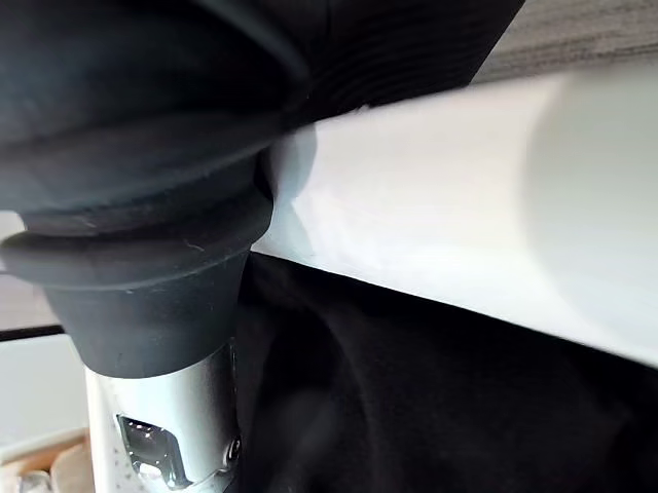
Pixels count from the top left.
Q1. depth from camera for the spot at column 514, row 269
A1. It's about 3.0 in away.

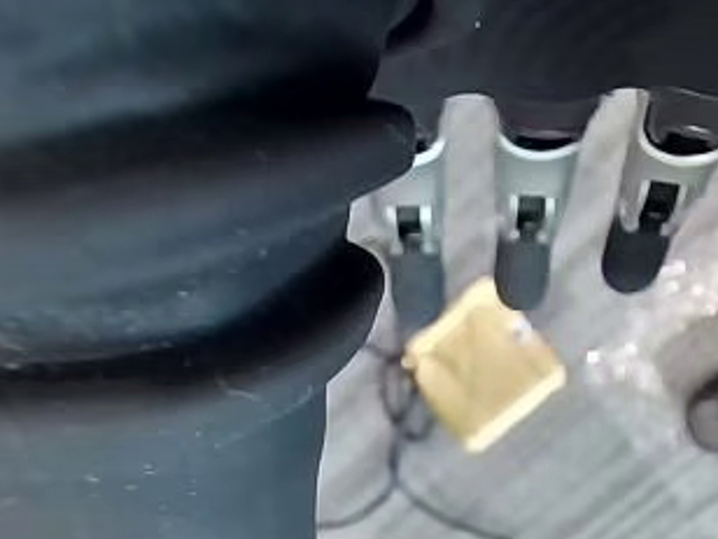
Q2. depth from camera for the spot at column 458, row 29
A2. It's about 2.8 in away.

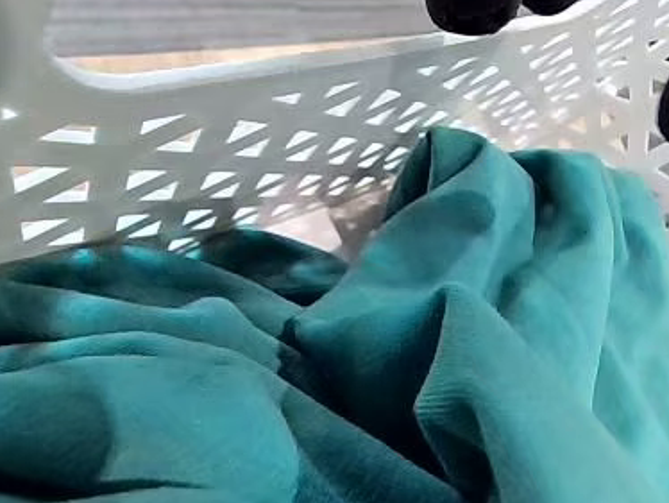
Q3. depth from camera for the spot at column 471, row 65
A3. It's about 5.0 in away.

